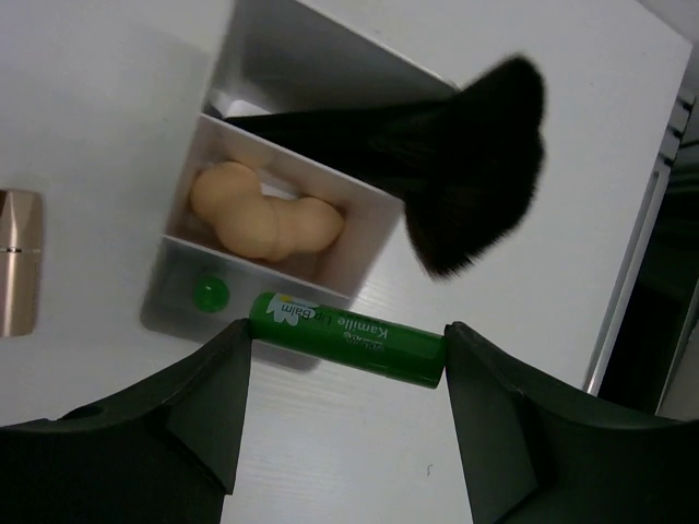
Distance from camera: which is greater, the black flared-head brush near [475, 164] or the white plastic compartmented box near [368, 246]?
white plastic compartmented box

Distance from camera: which is greater, the small green balm tube near [347, 336] or pixel [582, 407]?
small green balm tube near [347, 336]

Distance from camera: which is greater, pixel [464, 186] or pixel [163, 80]?
pixel [163, 80]

